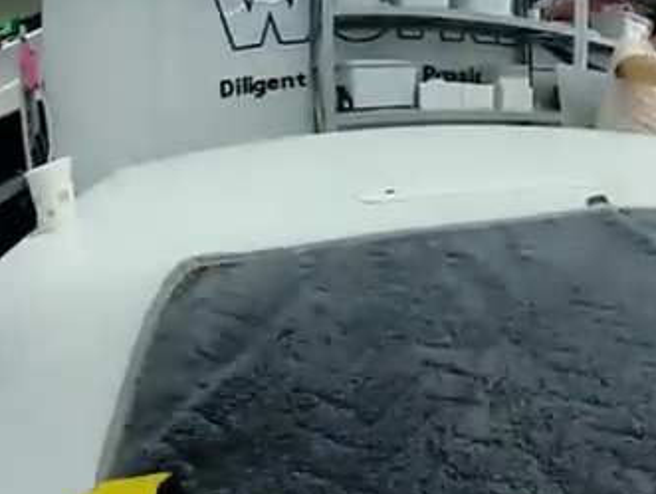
Prompt: How far is the surface at (x=361, y=320) located from the surface at (x=320, y=122)?
Response: 235.5cm.

Prompt: Is the surface at (x=361, y=320) more remote from the camera than the surface at (x=58, y=276)? Yes or no?
Response: No.

Prompt: Check: the surface at (x=320, y=122) nearer than 500cm to camera? Yes or no?
Response: Yes.

Prompt: From where this photo was taken, how far away is the surface at (x=504, y=54)?
Response: 261.4cm.

Prompt: What's the distance between the surface at (x=119, y=135) and the surface at (x=58, y=276)?
Response: 234.9cm.

Prompt: Looking at this photo, is the surface at (x=195, y=157) farther from the camera than the surface at (x=119, y=135)? Yes or no?
Response: No.

